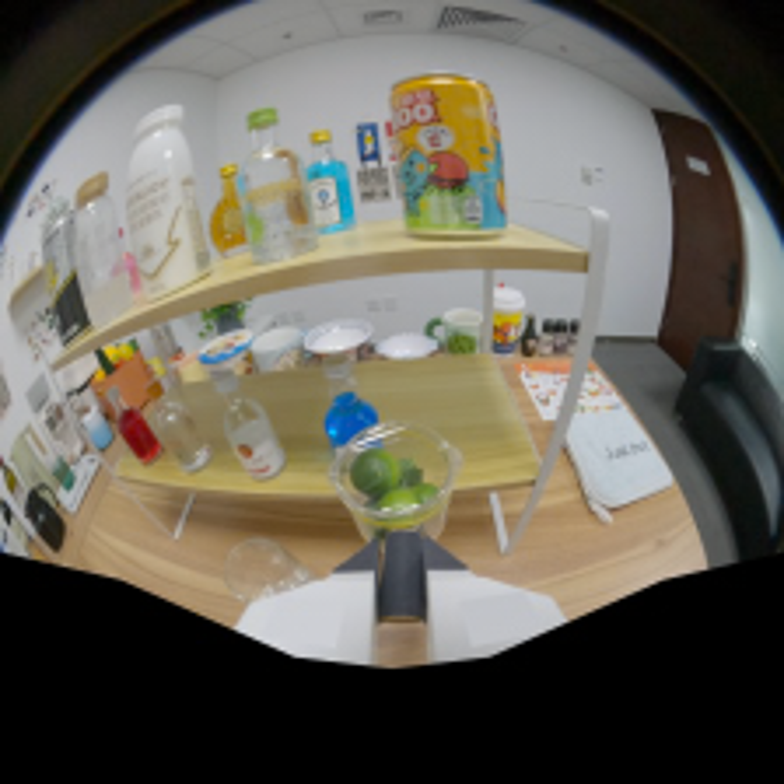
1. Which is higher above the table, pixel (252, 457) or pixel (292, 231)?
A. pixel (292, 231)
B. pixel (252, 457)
A
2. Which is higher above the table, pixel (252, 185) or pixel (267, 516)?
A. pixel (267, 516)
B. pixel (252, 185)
B
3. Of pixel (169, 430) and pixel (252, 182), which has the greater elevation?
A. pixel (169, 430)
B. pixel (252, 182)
B
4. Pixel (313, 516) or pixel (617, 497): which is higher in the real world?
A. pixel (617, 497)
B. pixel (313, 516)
A
